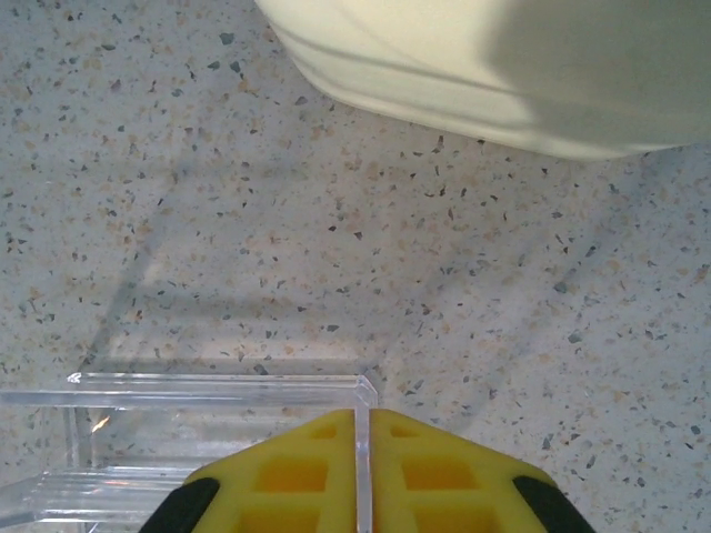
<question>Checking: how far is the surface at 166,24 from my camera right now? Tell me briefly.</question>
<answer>Approximately 13.3 centimetres.</answer>
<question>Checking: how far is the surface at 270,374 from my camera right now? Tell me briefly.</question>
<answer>Approximately 14.5 centimetres.</answer>
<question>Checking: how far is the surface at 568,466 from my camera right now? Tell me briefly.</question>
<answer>Approximately 14.4 centimetres.</answer>
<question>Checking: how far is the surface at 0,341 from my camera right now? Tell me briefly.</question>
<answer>Approximately 14.7 centimetres.</answer>
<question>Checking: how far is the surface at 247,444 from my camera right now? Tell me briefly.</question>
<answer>Approximately 14.8 centimetres.</answer>
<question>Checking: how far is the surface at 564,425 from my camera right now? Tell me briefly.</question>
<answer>Approximately 14.3 centimetres.</answer>
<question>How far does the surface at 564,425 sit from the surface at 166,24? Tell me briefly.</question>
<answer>approx 18.0 centimetres</answer>
